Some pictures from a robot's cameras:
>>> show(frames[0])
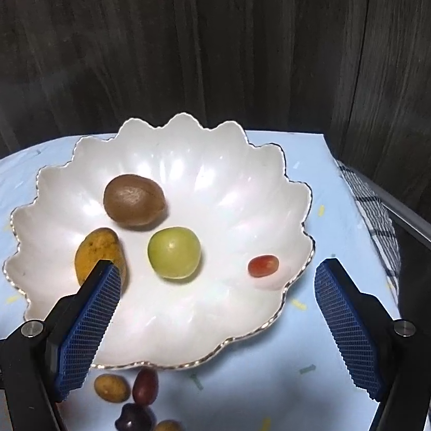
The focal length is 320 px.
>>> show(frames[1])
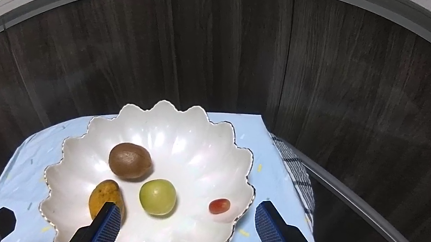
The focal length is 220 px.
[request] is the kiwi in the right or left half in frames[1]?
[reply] Left
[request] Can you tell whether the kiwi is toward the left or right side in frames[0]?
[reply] Left
